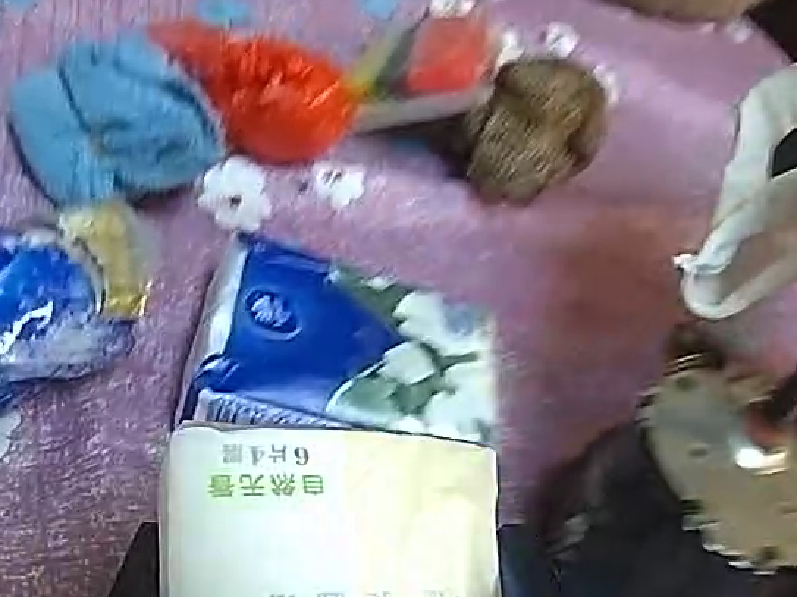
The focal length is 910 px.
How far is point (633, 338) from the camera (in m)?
0.291
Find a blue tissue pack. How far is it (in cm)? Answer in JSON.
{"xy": [342, 343], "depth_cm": 21.3}
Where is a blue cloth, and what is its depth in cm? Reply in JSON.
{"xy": [107, 123], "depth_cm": 23.0}
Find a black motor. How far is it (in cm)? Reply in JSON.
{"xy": [739, 505], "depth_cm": 17.6}
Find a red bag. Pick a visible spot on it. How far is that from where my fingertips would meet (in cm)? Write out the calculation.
Where the fingertips would meet: at (338, 553), depth ≈ 13.1 cm
Red bag: at (276, 87), depth ≈ 26.5 cm
Forward = object depth − fingertip depth = 26.5 − 13.1 = 13.4 cm
Right of the fingertips ≈ -1.9 cm
Down from the fingertips ≈ -10.3 cm
Straight-line distance = √(forward² + right² + down²) = √(13.4² + (-1.9)² + (-10.3)²) = 17.0 cm
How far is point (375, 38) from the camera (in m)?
0.373
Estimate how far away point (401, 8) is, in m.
0.406
